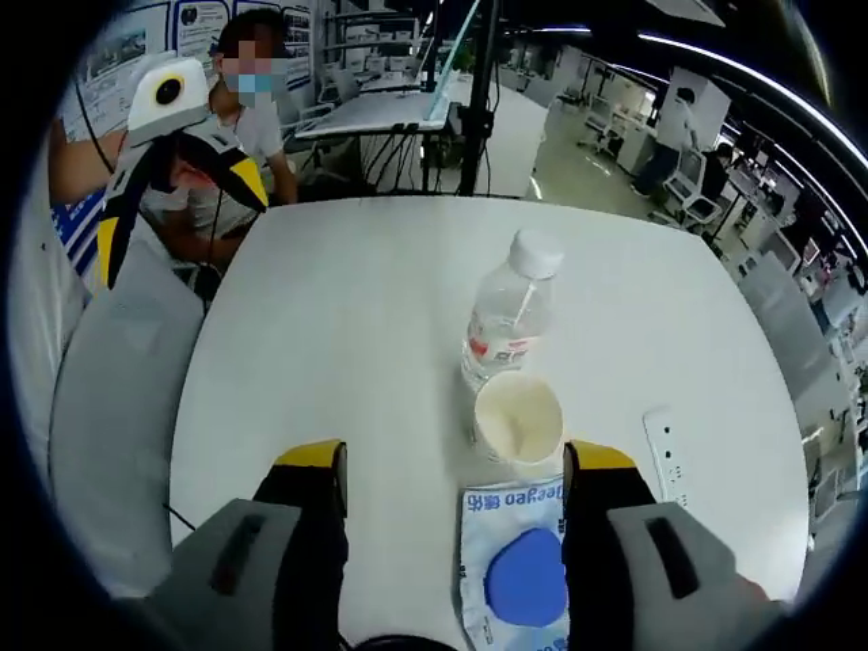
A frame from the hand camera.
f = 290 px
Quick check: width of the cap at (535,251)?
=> 1.2 inches
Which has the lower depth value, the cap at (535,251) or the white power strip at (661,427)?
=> the cap
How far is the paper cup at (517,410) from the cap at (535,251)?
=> 5.6 inches
